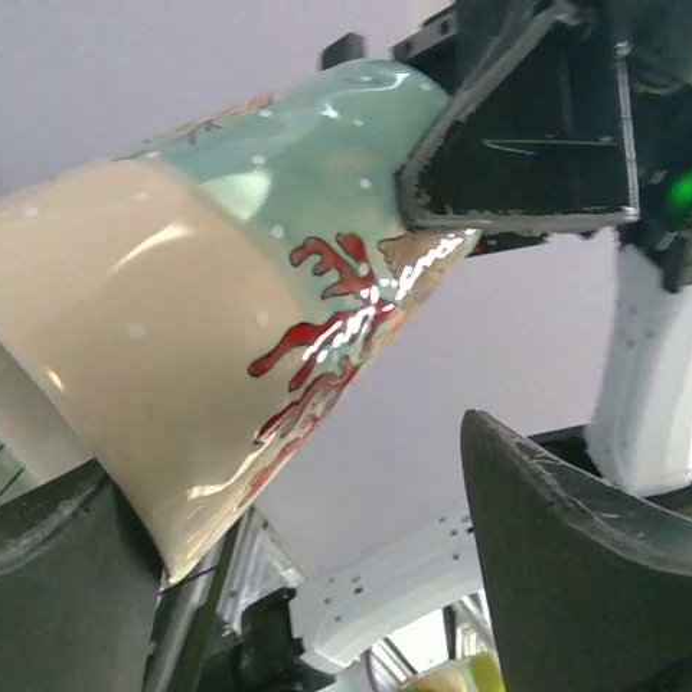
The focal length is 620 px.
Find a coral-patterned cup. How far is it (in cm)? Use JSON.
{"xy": [157, 306], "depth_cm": 10.8}
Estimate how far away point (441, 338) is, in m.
0.763
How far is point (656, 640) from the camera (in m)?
0.059
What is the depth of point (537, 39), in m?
0.171
